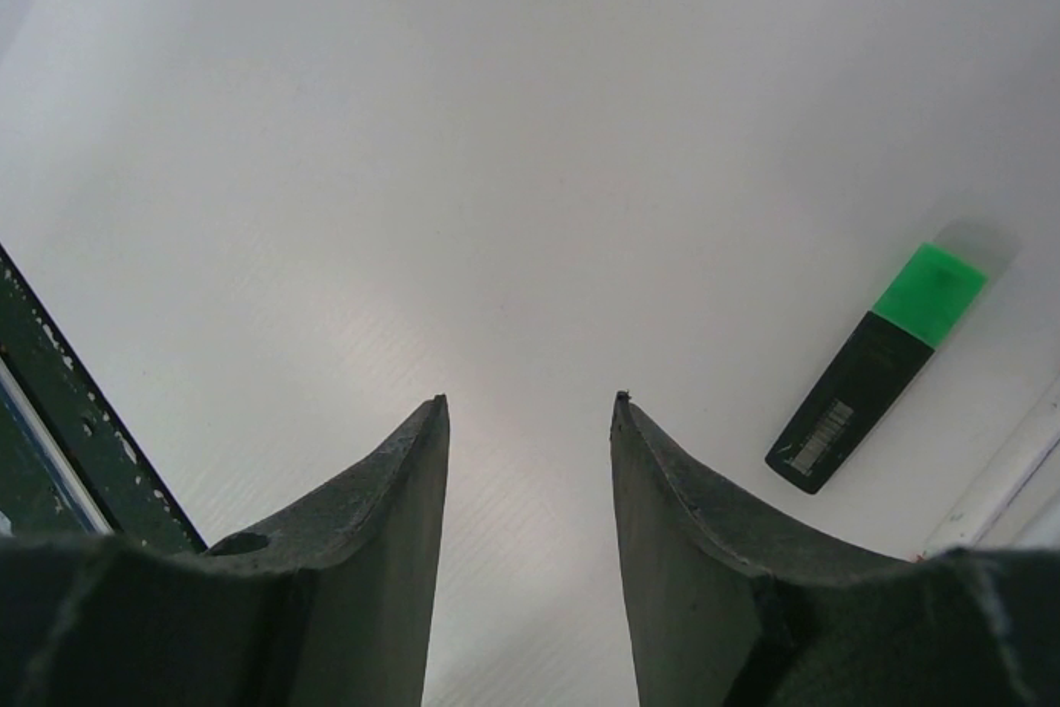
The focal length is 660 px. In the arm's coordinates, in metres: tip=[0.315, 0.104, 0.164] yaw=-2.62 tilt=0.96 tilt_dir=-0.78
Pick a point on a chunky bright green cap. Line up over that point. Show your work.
Chunky bright green cap: at (926, 300)
Where the gripper would land: (652, 384)
Error right in the image ≈ 0.105 m
Error up in the image ≈ 0.034 m
Image right, in the arm's axes = (cos(yaw), sin(yaw)) = (cos(-2.62), sin(-2.62)) = (-0.867, -0.498)
Image up, in the arm's axes = (-sin(yaw), cos(yaw)) = (0.498, -0.867)
Move = error right · image right + error up · image up = 0.105 · (-0.867, -0.498) + 0.034 · (0.498, -0.867) = (-0.074, -0.082) m
Target = tip + move = (0.315, 0.104) + (-0.074, -0.082) = (0.241, 0.022) m
Length of the move = √((-0.074)² + (-0.082)²) = 0.110 m
Lined up to begin with (within 0.02 m)? 0.110 ≥ 0.02, so no
